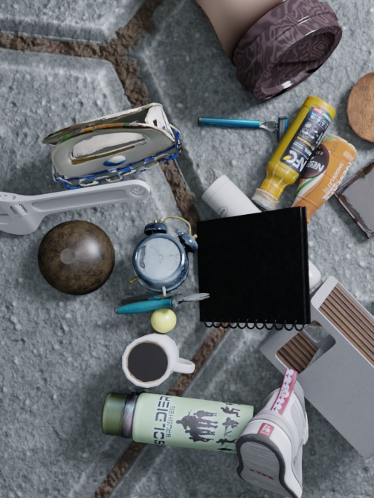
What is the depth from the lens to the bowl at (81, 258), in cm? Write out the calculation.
Edges: (37, 257), (115, 257)
Physical span across the view ~ 12.2 cm
Span in the image = 115 - 37 = 78 px
Focal length ~ 680 px
Distance from the camera = focal length * physical span / span in the image = 680 * 12.2 / 78 = 106.4 cm
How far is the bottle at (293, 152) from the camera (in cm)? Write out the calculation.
Edges: (326, 101), (259, 205)
Physical span across the view ~ 19.4 cm
Span in the image = sqrt((326 - 259)**2 + (205 - 101)**2) = 124 px
Distance from the camera = focal length * physical span / span in the image = 680 * 19.4 / 124 = 106.4 cm
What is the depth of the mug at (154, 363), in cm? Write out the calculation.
Edges: (122, 357), (195, 368)
Physical span across the view ~ 11.3 cm
Span in the image = sqrt((195 - 122)**2 + (368 - 357)**2) = 74 px
Distance from the camera = focal length * physical span / span in the image = 680 * 11.3 / 74 = 103.8 cm
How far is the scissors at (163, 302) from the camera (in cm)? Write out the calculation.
Edges: (117, 307), (210, 296)
Physical span across the view ~ 14.6 cm
Span in the image = sqrt((210 - 117)**2 + (307 - 296)**2) = 94 px
Distance from the camera = focal length * physical span / span in the image = 680 * 14.6 / 94 = 105.6 cm
